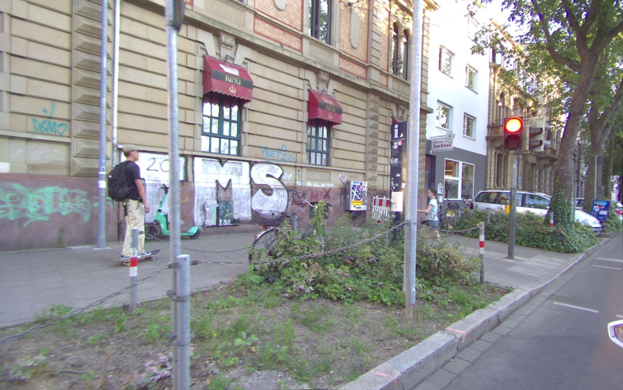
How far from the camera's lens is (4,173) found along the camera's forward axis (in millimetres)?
5468

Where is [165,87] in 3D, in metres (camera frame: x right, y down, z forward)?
(-0.87, -0.62, 1.87)

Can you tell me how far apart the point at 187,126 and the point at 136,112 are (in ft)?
3.71

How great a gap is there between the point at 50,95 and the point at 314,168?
6.87m

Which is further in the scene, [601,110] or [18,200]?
[601,110]

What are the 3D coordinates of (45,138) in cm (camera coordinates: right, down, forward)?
(-499, -105, 594)

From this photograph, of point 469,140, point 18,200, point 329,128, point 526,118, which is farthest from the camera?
point 469,140

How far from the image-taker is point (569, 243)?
8.88 metres

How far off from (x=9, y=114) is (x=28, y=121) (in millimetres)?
266

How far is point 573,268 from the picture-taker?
6846 millimetres

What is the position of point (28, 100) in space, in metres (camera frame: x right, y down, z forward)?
(-5.15, -1.68, 5.77)

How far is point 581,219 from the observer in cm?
1191

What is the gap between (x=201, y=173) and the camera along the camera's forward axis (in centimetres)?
796

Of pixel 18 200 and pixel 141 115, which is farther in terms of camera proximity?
pixel 141 115

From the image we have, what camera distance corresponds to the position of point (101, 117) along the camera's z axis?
6.15m

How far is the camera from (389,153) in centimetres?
701

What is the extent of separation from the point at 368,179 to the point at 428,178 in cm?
585

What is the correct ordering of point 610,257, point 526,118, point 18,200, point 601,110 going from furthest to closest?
1. point 601,110
2. point 610,257
3. point 526,118
4. point 18,200

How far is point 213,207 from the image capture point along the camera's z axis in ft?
26.7

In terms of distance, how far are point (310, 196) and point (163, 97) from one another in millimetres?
8658

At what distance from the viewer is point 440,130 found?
17.0 meters

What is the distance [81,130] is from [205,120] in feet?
8.79

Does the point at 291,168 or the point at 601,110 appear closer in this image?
the point at 291,168
